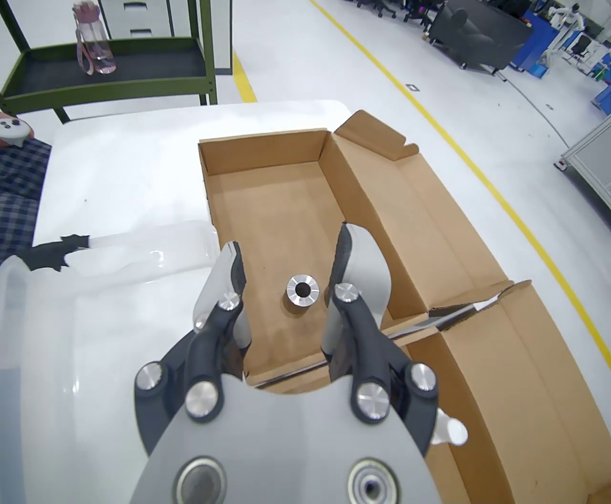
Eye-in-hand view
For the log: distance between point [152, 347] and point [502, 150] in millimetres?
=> About 2746 millimeters.
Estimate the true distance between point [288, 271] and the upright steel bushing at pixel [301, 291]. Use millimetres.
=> About 53 millimeters.
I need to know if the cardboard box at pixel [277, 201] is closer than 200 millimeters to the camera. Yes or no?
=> No.
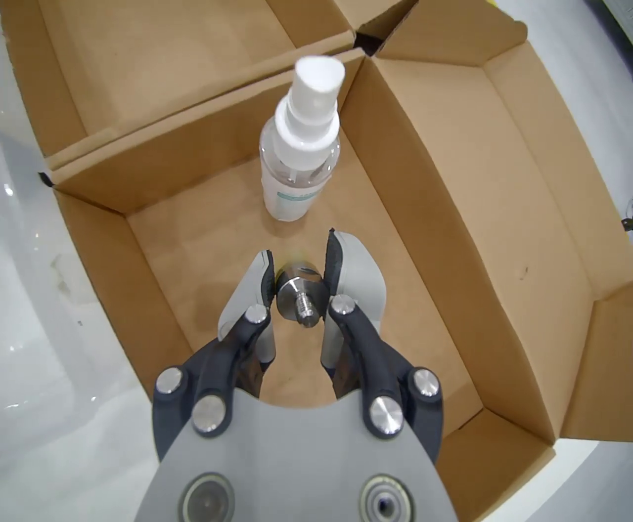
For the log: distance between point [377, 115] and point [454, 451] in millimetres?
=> About 292 millimeters.
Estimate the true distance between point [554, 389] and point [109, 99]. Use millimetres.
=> About 434 millimeters.
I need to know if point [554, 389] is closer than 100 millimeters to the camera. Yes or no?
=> No.
